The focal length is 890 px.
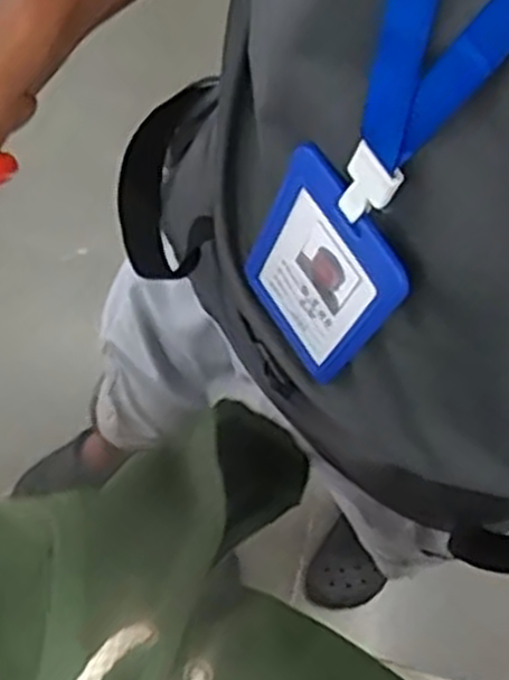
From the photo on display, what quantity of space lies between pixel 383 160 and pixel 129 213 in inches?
12.64

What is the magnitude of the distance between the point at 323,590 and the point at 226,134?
912mm

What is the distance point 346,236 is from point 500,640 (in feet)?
3.681

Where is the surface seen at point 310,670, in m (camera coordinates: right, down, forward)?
(0.023, 0.138, 0.363)

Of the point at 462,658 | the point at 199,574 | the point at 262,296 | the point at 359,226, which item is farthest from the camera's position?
the point at 462,658

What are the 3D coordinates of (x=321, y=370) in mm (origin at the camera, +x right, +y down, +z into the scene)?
(30, 14, 404)

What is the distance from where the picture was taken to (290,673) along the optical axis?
356 mm

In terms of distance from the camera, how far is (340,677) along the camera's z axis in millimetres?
365

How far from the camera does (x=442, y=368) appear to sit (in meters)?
0.357

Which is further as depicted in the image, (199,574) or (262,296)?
(262,296)

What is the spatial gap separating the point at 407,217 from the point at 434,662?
3.790 ft

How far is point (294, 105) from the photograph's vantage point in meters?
0.320

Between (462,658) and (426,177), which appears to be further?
(462,658)

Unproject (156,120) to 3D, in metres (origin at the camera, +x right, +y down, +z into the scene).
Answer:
(-0.063, -0.139, 0.575)

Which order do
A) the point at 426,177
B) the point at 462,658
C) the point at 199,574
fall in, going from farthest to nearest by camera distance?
the point at 462,658 → the point at 199,574 → the point at 426,177

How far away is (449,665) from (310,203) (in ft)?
3.675

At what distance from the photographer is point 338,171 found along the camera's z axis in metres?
0.323

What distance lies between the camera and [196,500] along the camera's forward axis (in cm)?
45.1

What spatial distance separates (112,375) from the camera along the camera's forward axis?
78.8 cm

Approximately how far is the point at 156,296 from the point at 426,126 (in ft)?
1.209

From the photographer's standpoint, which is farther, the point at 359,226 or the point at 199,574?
the point at 199,574

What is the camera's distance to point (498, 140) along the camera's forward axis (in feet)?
0.825

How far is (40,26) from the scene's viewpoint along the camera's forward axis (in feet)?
1.258
